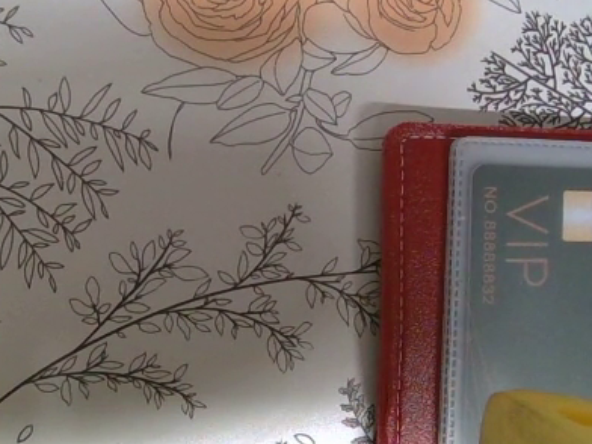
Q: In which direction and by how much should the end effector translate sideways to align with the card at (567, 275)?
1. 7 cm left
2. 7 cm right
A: 2
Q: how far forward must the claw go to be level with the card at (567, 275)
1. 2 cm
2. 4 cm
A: 2
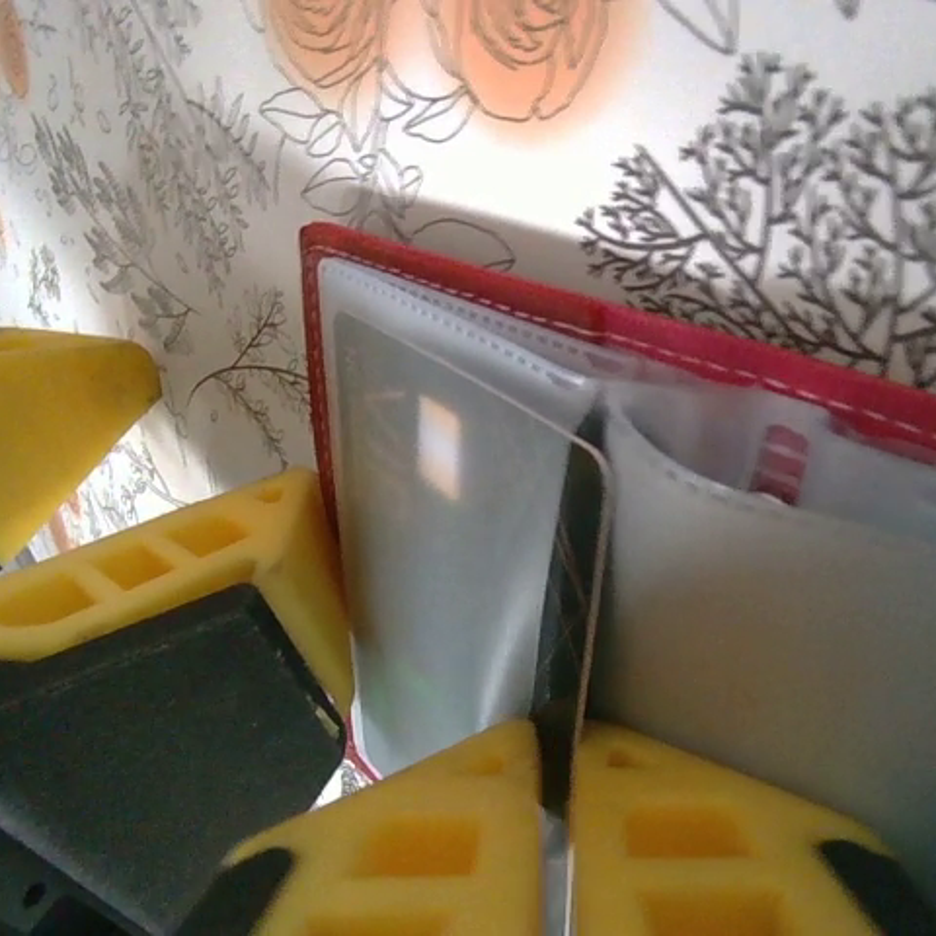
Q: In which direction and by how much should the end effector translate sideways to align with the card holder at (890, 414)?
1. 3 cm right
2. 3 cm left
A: 1
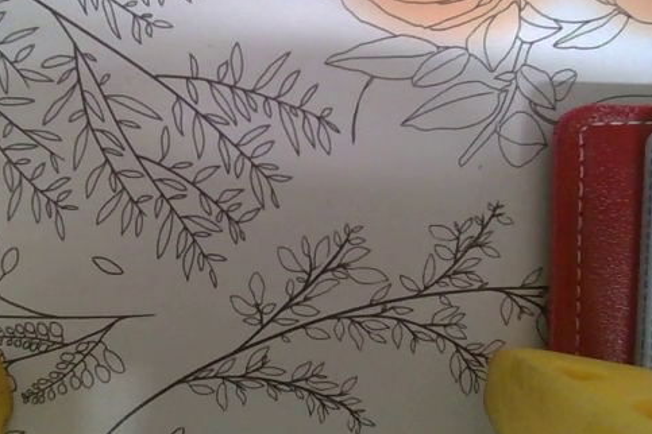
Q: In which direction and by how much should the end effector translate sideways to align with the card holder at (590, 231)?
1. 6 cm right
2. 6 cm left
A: 1
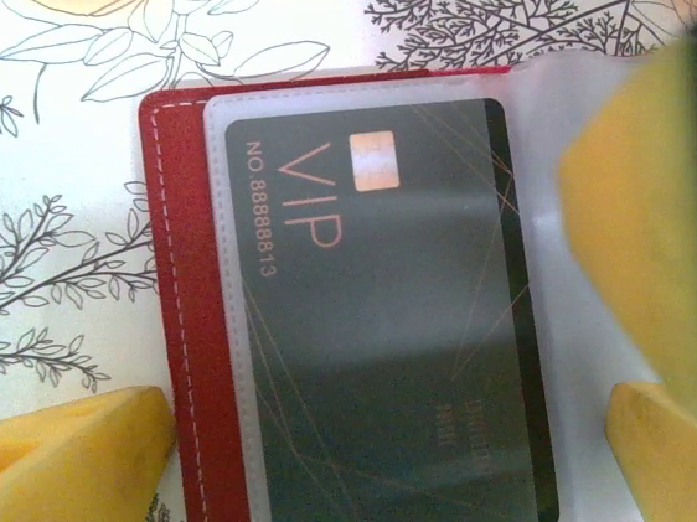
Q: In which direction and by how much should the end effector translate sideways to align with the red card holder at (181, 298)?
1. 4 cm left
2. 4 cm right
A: 1
